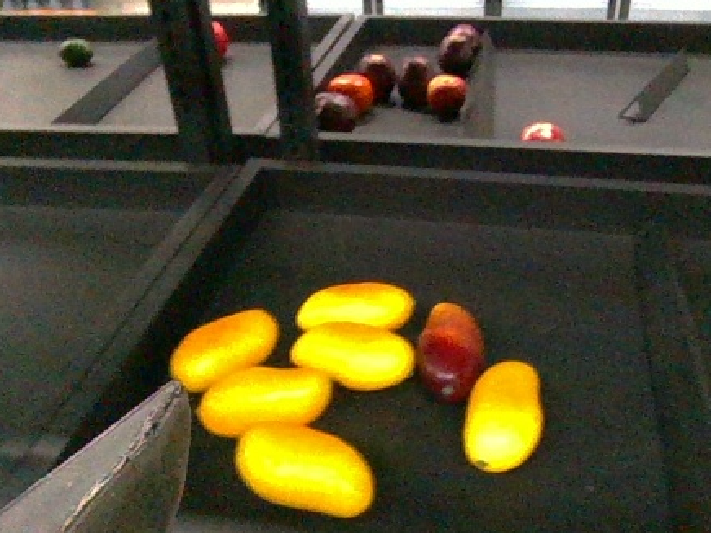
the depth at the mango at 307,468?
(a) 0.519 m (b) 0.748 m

a

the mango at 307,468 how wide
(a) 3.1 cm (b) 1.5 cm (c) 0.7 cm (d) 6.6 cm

d

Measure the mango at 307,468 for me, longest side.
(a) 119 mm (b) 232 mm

a

